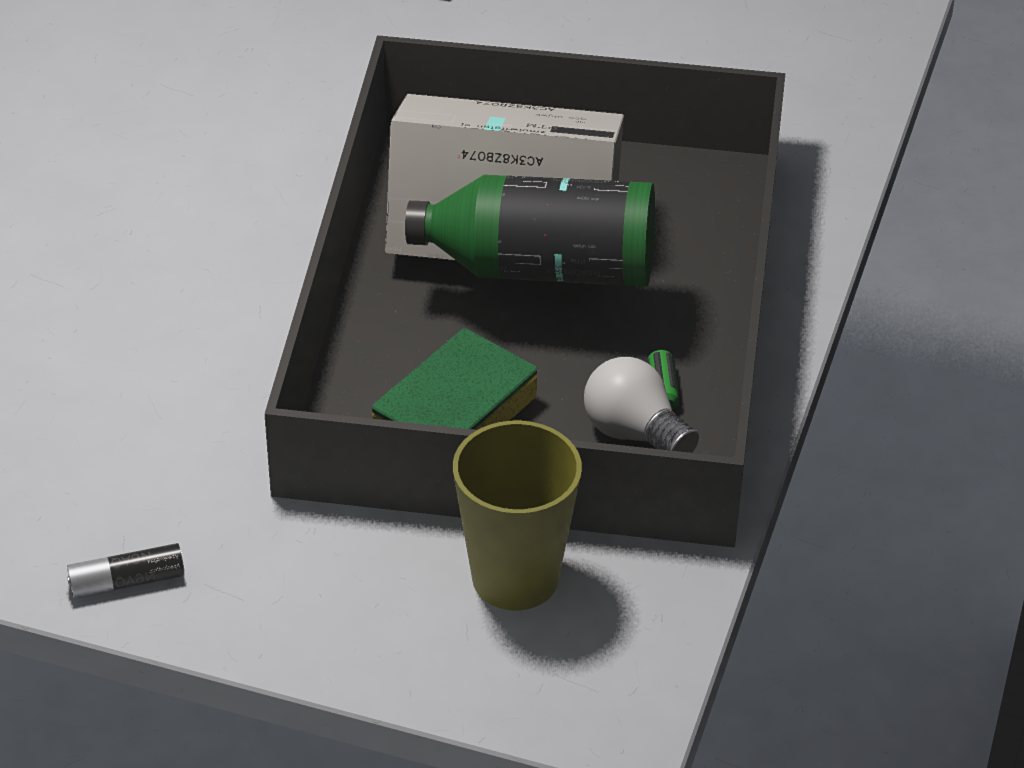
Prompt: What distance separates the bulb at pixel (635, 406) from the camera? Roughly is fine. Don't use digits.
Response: One hundred sixty-nine centimetres.

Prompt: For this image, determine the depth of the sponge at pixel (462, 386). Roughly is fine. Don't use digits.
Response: One hundred seventy-one centimetres.

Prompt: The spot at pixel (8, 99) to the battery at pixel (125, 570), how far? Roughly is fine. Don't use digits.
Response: Fifty-one centimetres.

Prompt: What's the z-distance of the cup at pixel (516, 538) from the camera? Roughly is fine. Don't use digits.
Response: One hundred fifty-six centimetres.

